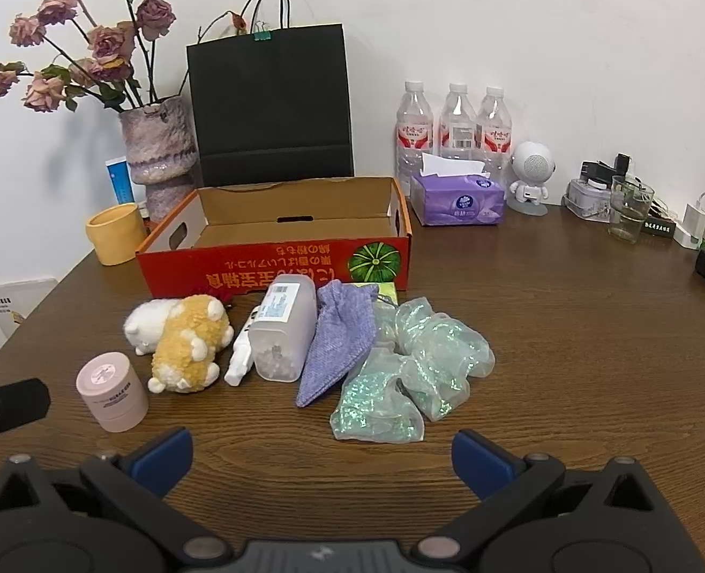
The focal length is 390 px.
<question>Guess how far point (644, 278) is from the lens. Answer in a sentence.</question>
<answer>The z-distance from the camera to point (644, 278) is 50.1 centimeters.</answer>
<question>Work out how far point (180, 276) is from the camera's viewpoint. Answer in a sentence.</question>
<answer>Seen from the camera, point (180, 276) lies at a depth of 45.6 centimeters.</answer>
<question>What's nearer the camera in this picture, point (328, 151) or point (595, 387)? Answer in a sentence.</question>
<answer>Comparing point (328, 151) with point (595, 387), the nearer to the camera is point (595, 387).</answer>
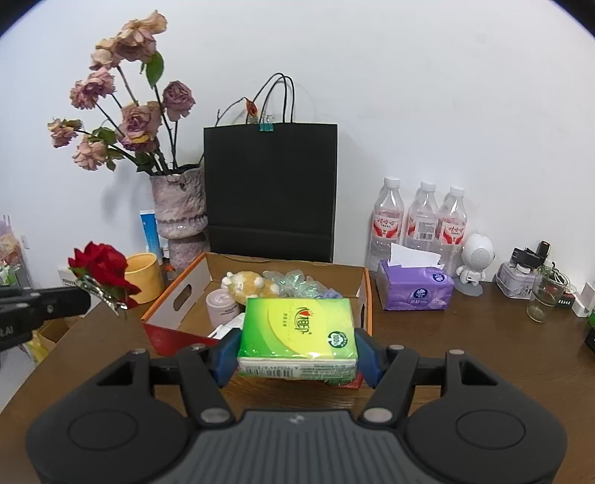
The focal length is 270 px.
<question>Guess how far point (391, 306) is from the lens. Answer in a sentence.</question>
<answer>The z-distance from the camera to point (391, 306) is 49.7 centimeters.</answer>
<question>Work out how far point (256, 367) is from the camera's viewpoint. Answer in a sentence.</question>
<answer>Seen from the camera, point (256, 367) lies at a depth of 12.5 centimeters.</answer>
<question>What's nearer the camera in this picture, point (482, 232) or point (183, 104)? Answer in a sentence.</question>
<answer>Comparing point (482, 232) with point (183, 104), the nearer to the camera is point (183, 104).</answer>
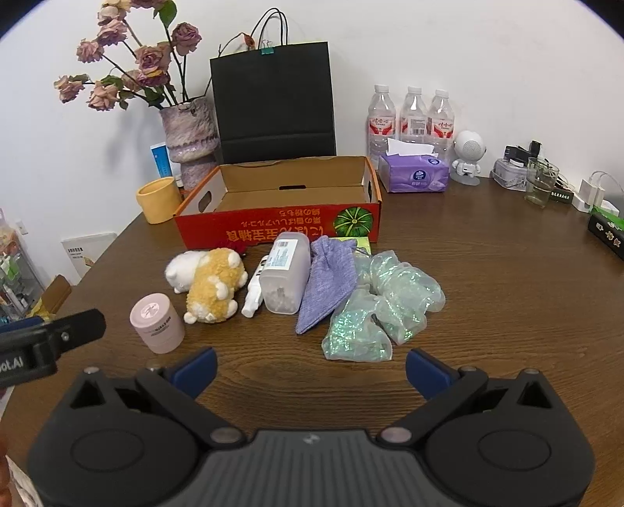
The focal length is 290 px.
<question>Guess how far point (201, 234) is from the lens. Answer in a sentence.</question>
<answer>The z-distance from the camera to point (201, 234) is 45.2 centimeters.</answer>
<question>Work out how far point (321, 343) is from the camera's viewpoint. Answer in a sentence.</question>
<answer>Seen from the camera, point (321, 343) lies at a depth of 29.6 centimeters.</answer>
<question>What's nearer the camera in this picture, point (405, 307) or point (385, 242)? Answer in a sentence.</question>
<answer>Comparing point (405, 307) with point (385, 242), the nearer to the camera is point (405, 307).</answer>
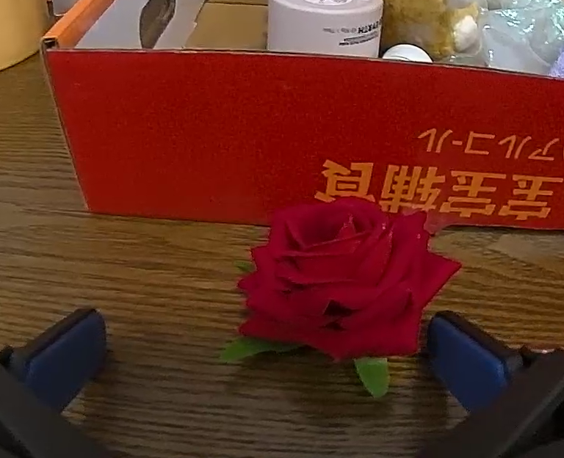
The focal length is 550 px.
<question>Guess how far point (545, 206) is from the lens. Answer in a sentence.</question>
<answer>The z-distance from the camera to point (545, 206) is 18.1 centimeters.</answer>
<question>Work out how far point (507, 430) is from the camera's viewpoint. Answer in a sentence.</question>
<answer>Seen from the camera, point (507, 430) lies at a depth of 7.1 centimeters.</answer>
